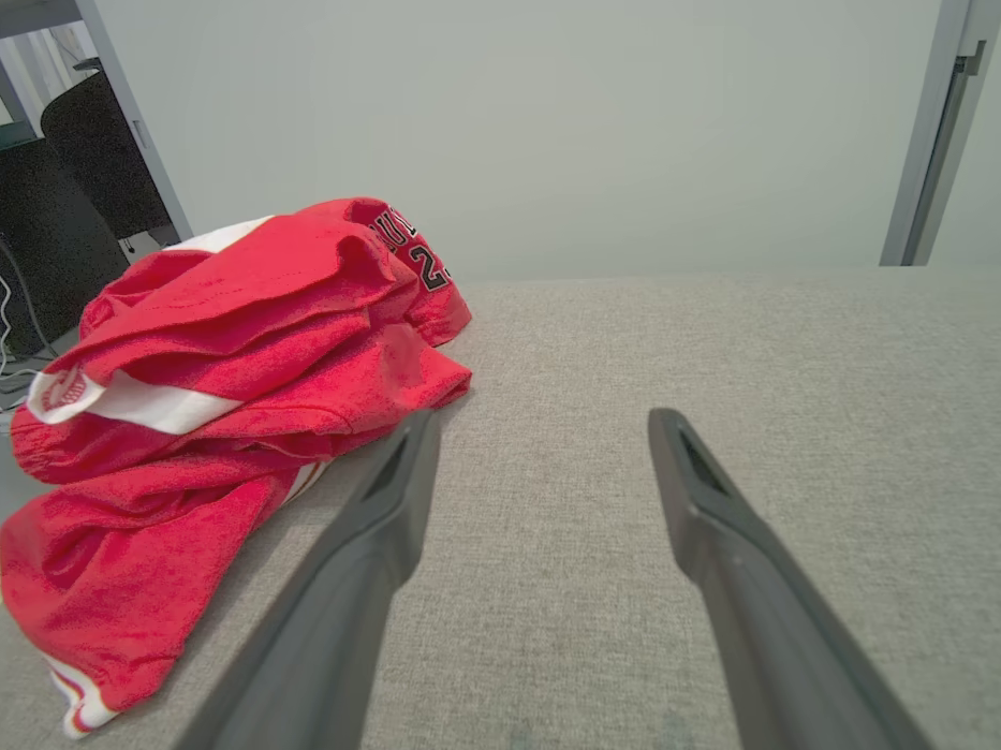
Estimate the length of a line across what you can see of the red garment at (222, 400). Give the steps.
Physical span ≈ 26.0 cm
Endpoints: (8, 607), (407, 222)
Span in pixels = sqrt((407 - 8)^2 + (607 - 222)^2) = 554 px
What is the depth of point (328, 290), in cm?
22.3
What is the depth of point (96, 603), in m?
0.183
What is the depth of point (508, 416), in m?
0.279
